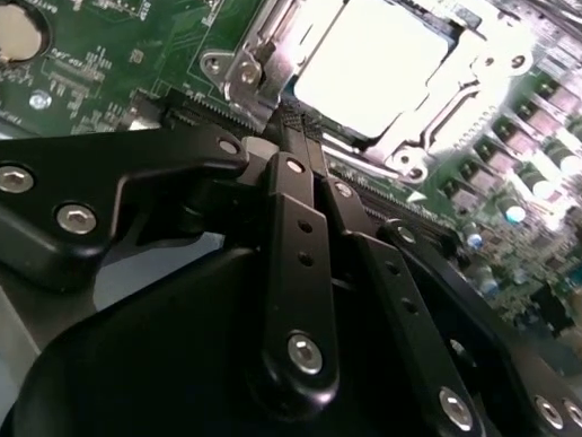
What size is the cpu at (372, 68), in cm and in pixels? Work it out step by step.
Physical size ≈ 4.4 cm
Edges: (338, 122), (409, 12)
Size in the image = √((409 − 338)² + (122 − 12)²) = 131 px
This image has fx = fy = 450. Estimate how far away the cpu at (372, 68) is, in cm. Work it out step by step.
Depth = focal length × physical size / size in the image = 450 × 4.4 / 131 = 15.1 cm
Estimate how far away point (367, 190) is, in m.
0.190
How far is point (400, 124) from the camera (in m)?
0.167
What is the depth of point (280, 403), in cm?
5.9
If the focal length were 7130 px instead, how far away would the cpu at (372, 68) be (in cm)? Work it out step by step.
Depth = focal length × physical size / size in the image = 7130 × 4.4 / 131 = 239.5 cm
